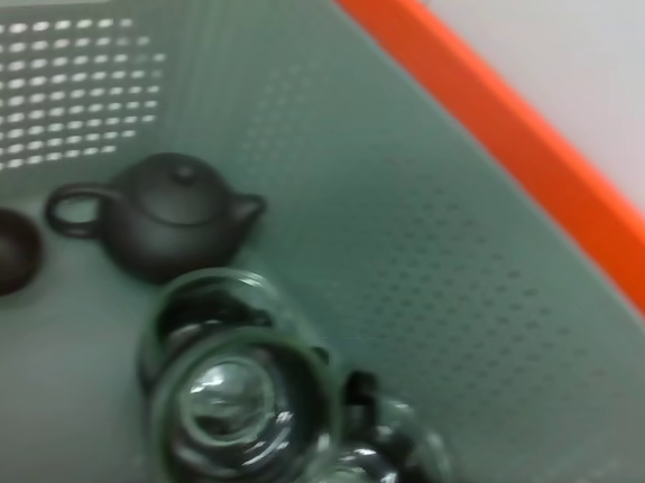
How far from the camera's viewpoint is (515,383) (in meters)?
0.304

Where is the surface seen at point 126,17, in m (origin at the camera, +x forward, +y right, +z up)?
(0.321, -0.091, 0.105)

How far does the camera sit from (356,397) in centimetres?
34.7

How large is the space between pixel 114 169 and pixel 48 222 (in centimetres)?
4.9

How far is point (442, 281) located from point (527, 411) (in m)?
0.069

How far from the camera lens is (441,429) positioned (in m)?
0.351

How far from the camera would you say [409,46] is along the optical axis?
28.5cm

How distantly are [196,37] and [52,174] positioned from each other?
10.6 cm

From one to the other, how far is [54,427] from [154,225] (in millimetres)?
107

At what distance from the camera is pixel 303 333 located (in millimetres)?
401

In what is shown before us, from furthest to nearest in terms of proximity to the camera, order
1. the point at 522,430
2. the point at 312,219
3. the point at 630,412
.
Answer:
the point at 312,219, the point at 522,430, the point at 630,412

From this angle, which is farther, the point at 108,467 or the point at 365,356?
the point at 365,356

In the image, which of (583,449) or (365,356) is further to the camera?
(365,356)

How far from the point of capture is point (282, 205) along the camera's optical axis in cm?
38.5

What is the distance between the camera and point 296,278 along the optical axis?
1.306 ft

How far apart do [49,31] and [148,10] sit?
0.046 metres

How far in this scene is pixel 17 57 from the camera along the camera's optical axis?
30.5 cm

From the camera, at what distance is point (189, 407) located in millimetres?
285

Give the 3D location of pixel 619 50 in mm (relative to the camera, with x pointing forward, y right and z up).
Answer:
(288, 126, 81)

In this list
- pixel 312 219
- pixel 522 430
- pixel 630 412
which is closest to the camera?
pixel 630 412

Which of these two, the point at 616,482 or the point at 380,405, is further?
the point at 380,405

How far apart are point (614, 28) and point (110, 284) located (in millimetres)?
279

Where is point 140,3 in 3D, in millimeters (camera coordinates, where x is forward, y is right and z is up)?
(321, -84, 111)
